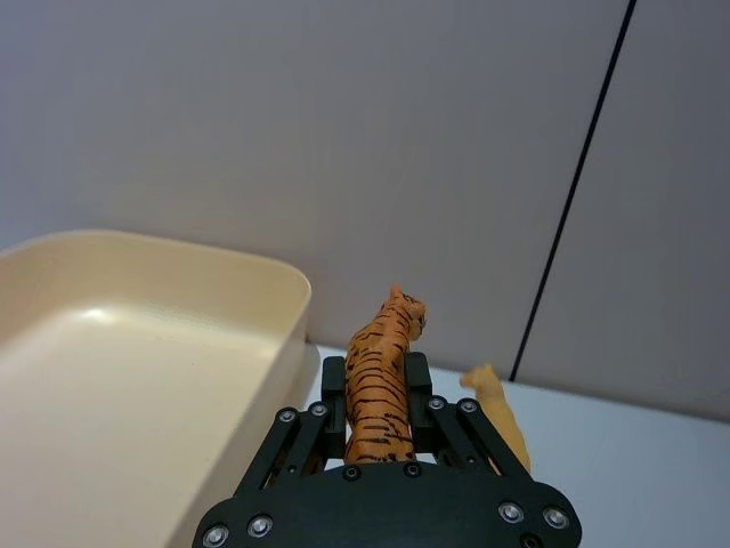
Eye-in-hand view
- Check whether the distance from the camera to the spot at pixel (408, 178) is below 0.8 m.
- yes
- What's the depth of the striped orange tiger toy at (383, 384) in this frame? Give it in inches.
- 6.2 in
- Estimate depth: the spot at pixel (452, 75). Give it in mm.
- 325 mm
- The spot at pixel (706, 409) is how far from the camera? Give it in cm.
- 40.9 cm
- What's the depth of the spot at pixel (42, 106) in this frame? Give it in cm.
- 38.4 cm
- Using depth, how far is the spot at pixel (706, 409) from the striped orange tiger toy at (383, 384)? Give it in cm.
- 40.7 cm
